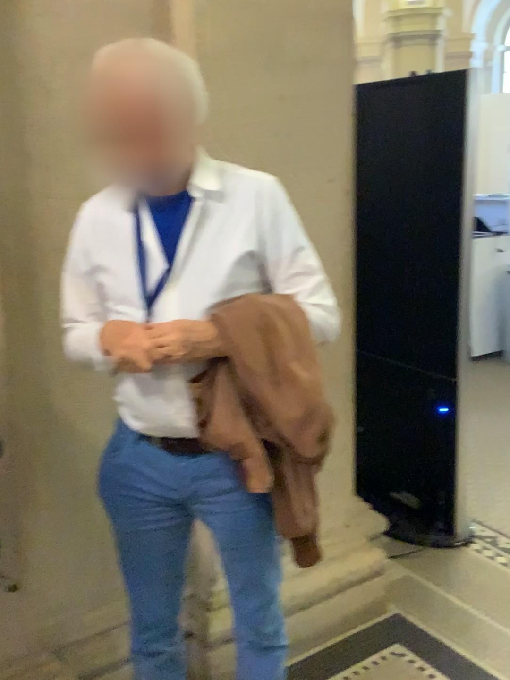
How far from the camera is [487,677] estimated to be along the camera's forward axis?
2.26 meters

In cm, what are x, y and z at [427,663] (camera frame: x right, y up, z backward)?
(53, -99, -235)

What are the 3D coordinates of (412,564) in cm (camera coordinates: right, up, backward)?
(60, -85, -289)

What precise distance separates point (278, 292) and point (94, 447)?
2.86 ft

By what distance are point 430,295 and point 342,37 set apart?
3.68ft

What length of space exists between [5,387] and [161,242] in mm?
660

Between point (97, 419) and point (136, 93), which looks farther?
point (97, 419)

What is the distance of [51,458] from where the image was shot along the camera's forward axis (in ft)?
6.63

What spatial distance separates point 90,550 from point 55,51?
135 centimetres

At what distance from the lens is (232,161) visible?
2.05 meters

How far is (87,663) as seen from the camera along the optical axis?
6.93ft

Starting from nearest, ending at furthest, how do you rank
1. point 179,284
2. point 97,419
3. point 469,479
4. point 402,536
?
point 179,284 < point 97,419 < point 402,536 < point 469,479

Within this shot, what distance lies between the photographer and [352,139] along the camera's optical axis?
2435 millimetres

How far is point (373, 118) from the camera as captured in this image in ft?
9.73

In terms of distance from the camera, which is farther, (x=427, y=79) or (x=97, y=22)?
(x=427, y=79)

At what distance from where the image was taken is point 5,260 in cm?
186

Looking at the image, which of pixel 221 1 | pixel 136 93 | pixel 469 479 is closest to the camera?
pixel 136 93

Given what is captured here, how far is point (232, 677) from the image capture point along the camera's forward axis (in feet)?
7.23

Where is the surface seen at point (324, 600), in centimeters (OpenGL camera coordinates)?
(22, -84, -246)

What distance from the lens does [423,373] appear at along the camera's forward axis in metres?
3.02

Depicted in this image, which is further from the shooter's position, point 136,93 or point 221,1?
point 221,1

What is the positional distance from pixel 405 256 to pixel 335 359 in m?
0.84

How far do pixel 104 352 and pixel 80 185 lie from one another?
66 centimetres
